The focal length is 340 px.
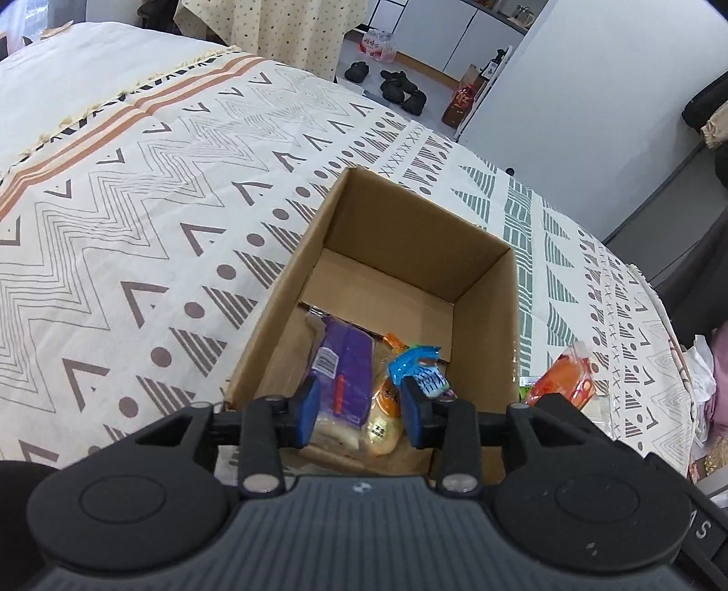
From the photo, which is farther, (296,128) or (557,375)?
(296,128)

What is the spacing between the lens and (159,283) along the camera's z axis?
24.1 centimetres

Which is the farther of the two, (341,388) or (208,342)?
(208,342)

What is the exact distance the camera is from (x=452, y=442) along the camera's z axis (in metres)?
0.08

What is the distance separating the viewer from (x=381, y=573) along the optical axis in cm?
3.9

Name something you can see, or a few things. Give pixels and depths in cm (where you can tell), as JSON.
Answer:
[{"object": "blue packet", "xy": [419, 364]}, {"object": "open cardboard box", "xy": [487, 318], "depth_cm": 25.4}, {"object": "yellow bun packet", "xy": [382, 423]}, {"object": "purple packet", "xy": [346, 364], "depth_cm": 20.6}]

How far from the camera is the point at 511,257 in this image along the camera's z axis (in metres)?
0.25

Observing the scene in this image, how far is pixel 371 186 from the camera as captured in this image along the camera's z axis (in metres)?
0.25

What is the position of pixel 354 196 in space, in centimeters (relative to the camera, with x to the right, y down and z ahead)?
(-0.5, -8.4, 26.0)

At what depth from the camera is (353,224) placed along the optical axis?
0.922 ft

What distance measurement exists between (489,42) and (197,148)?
245.0 cm

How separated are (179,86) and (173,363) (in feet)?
1.56

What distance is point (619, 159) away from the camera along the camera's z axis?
1.10 meters

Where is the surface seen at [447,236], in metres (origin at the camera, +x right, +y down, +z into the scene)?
(0.070, -0.054, 0.266)

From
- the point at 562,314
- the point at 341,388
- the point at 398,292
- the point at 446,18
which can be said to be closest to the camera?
the point at 341,388

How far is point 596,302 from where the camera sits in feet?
1.51

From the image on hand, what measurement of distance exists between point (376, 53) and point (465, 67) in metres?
0.66

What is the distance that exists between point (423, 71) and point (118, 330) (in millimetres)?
2685
